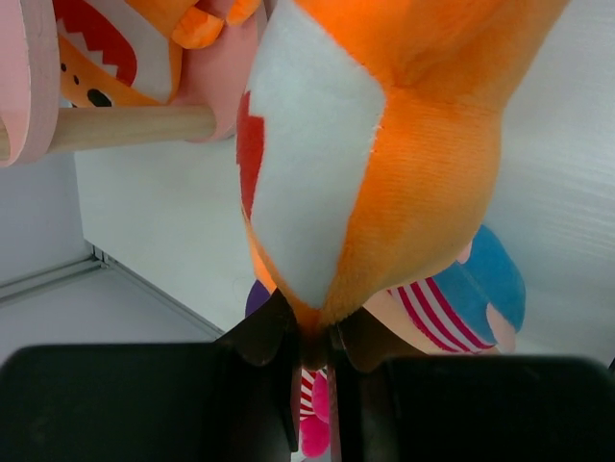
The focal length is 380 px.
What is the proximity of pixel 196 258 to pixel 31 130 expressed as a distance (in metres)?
0.28

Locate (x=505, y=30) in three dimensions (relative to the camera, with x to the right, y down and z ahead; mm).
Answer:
(43, -44, 82)

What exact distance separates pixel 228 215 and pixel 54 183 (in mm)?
383

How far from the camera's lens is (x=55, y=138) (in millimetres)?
242

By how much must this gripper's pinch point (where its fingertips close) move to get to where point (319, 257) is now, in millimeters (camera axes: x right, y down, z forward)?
(1, -13, -58)

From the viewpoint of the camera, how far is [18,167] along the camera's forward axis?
22.37 inches

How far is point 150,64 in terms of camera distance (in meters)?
0.31

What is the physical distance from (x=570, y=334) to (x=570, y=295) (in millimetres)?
29

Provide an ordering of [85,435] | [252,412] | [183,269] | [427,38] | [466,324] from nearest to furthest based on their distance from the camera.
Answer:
1. [85,435]
2. [252,412]
3. [427,38]
4. [466,324]
5. [183,269]

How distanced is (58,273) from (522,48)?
751 millimetres

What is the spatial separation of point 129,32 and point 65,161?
16.39 inches

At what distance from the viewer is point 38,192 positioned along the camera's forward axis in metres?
0.59

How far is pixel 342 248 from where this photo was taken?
0.291ft

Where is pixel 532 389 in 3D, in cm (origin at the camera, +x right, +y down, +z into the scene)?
(1.9, 1.3, 3.1)

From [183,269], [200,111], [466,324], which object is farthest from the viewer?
[183,269]

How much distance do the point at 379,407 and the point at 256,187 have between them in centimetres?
6.7

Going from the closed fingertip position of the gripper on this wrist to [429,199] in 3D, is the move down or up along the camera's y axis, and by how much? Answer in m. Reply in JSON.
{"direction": "up", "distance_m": 0.027}

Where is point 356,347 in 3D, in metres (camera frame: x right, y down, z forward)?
(0.009, 0.023, 0.075)

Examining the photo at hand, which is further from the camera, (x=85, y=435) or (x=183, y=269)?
(x=183, y=269)

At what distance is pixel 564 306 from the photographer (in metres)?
0.25

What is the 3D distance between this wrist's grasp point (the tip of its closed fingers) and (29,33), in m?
0.19

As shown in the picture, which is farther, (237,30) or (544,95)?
(237,30)

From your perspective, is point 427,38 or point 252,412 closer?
point 252,412

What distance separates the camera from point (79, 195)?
61.6 cm

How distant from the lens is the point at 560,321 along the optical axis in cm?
25.7

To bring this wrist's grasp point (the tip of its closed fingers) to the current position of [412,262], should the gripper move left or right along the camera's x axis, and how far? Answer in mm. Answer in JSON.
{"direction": "right", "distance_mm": 25}

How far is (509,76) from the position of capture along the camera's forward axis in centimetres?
8.9
